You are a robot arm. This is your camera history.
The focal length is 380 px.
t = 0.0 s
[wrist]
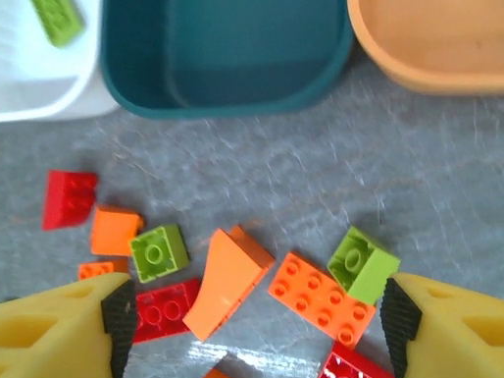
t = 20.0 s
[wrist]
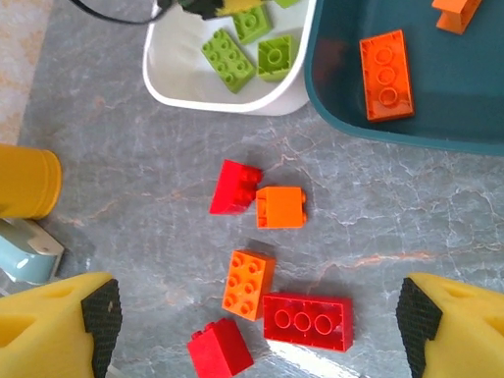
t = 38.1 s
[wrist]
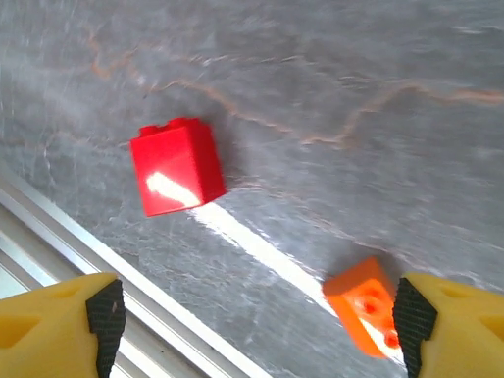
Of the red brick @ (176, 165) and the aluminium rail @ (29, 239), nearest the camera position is the red brick.
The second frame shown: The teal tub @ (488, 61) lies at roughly 26 centimeters from the camera.
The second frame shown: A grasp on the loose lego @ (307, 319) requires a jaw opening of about 3 centimeters.
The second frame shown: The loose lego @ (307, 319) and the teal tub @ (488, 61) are 22 centimeters apart.
